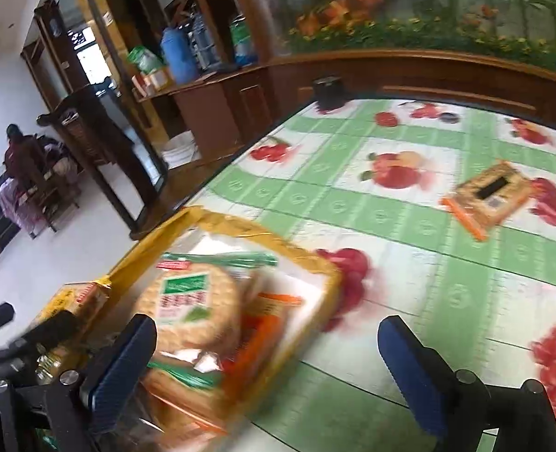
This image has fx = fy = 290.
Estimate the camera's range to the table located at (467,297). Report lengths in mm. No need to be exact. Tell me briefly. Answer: Somewhere near 183 mm.
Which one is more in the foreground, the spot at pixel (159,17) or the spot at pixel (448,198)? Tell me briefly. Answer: The spot at pixel (448,198) is nearer the lens.
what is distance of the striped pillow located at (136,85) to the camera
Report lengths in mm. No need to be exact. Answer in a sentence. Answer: I can't tell, because I don't see any striped pillow.
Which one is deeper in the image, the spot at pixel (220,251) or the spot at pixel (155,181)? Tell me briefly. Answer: the spot at pixel (155,181)
